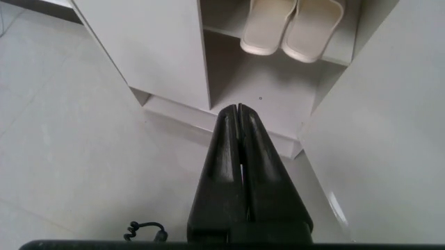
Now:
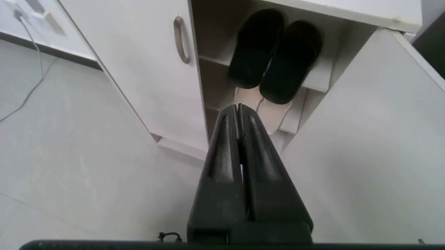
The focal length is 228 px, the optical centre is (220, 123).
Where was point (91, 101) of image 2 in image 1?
[64, 60]
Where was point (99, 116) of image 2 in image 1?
[73, 77]
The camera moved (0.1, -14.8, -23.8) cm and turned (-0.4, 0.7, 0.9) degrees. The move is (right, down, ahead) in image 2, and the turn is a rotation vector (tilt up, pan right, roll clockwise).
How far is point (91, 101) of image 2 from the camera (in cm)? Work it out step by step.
Same point in image 1: (64, 60)
Lens distortion: small
Corrected for the turn = (64, 60) rotated by (0.4, -0.7, -0.9) degrees = (59, 60)
Disparity in y = 60 - 101 = -41 px
Pixels from centre = 60 - 123 = -63 px
Depth = (focal length * move down - pixels from centre * move ahead) / disparity = (228 * (-14.8) - (-63) * (-23.8)) / (-41) = (-3374.4 - 1499.4) / (-41) = -4873.8 / (-41) = 118.9 cm
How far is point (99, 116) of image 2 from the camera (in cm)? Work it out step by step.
Same point in image 1: (73, 77)
Lens distortion: small
Corrected for the turn = (73, 77) rotated by (0.4, -0.7, -0.9) degrees = (68, 77)
Disparity in y = 77 - 116 = -39 px
Pixels from centre = 77 - 123 = -46 px
Depth = (focal length * move down - pixels from centre * move ahead) / disparity = (228 * (-14.8) - (-46) * (-23.8)) / (-39) = (-3374.4 - 1094.8) / (-39) = -4469.2 / (-39) = 114.6 cm
